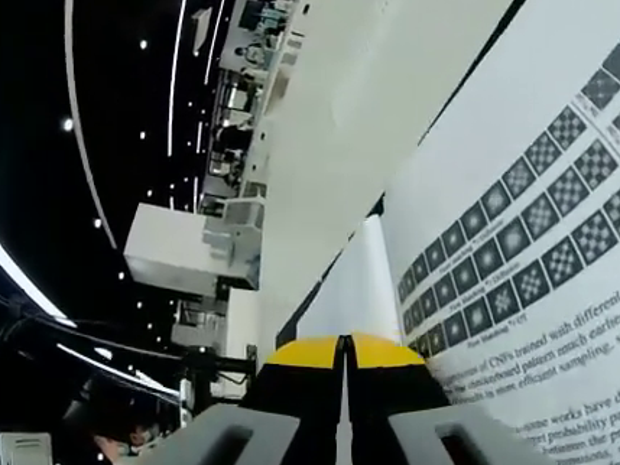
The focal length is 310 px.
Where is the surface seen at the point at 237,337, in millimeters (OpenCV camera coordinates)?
(-474, 683, 1866)

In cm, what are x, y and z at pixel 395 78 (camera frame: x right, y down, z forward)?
(5.0, -9.1, 16.0)

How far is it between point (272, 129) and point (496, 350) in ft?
8.142

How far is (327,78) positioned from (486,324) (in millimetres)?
343

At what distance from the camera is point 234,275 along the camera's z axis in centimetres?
401.8

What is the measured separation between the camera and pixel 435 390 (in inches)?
2.84

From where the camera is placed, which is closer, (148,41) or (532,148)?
(532,148)

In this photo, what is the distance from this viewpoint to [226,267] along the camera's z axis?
4.072m

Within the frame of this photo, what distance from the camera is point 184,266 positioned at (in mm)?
3968

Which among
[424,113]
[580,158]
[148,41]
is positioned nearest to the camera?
[580,158]

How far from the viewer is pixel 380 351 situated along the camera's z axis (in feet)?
0.314

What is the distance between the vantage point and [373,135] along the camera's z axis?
0.597 feet

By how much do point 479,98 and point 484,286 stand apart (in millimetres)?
57

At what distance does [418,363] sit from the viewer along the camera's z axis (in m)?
0.086

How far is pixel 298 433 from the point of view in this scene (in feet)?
0.195

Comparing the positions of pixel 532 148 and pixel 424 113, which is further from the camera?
pixel 424 113

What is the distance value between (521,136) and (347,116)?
192 mm

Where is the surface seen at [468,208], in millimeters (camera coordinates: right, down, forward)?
(46, -6, 80)

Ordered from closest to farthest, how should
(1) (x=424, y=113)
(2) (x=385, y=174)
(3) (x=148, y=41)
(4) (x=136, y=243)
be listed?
(1) (x=424, y=113)
(2) (x=385, y=174)
(3) (x=148, y=41)
(4) (x=136, y=243)

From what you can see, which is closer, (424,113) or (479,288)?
(479,288)

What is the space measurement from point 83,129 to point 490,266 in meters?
3.672

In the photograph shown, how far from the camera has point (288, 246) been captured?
1.288 feet

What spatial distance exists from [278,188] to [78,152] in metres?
3.194
